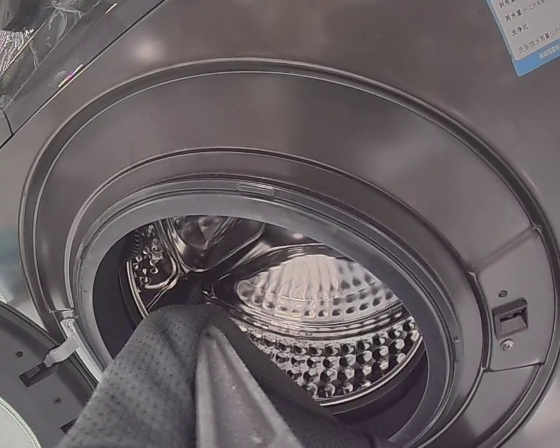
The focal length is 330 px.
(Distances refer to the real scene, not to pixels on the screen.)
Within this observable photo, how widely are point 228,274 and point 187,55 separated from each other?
497 mm

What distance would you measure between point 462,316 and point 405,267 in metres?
0.054

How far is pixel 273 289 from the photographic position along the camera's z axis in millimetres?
590

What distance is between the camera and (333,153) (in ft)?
0.567

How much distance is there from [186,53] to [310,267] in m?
0.447

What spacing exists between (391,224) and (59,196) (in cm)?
24.2

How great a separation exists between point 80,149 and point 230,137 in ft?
0.380

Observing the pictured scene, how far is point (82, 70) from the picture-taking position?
0.162 metres

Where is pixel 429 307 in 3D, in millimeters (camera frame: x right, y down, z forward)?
(89, 50, 198)

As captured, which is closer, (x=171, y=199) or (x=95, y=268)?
(x=171, y=199)

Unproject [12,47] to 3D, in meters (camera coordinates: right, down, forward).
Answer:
(-0.181, -0.119, 0.155)

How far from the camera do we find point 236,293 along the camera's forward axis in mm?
624

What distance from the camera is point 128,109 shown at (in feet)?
0.578

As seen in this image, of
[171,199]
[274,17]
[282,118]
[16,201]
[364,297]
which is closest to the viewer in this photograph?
[274,17]

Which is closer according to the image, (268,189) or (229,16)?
(229,16)

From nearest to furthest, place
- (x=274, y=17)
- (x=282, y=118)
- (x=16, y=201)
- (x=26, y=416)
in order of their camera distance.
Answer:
(x=274, y=17)
(x=282, y=118)
(x=16, y=201)
(x=26, y=416)

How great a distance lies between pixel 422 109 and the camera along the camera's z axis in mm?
149

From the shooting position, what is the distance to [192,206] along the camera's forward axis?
0.648 feet

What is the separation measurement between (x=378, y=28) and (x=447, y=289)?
0.146 metres

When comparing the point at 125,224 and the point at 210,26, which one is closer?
the point at 210,26

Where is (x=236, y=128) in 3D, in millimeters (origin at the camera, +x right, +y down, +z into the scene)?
(-22, -52, 175)

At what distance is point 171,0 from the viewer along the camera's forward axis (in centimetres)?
13.6

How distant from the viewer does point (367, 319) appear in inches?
21.38
